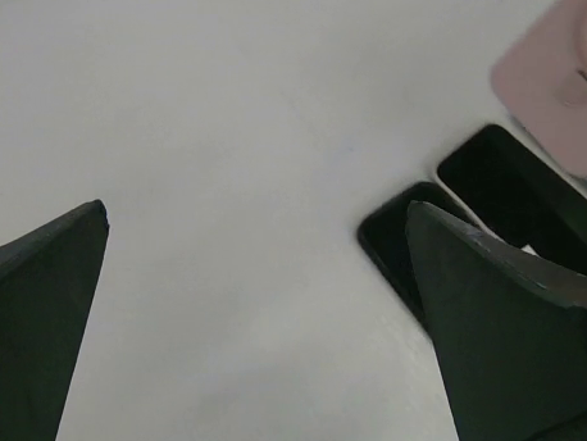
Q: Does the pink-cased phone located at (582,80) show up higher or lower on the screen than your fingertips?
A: In the photo, the pink-cased phone located at (582,80) appears higher than the fingertips.
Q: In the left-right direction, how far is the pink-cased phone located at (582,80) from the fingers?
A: About 14.9 centimeters right, I think.
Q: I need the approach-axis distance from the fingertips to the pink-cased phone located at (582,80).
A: Still 9.1 centimeters.
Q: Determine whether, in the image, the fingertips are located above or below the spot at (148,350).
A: The fingertips appear above the spot at (148,350) in the image.
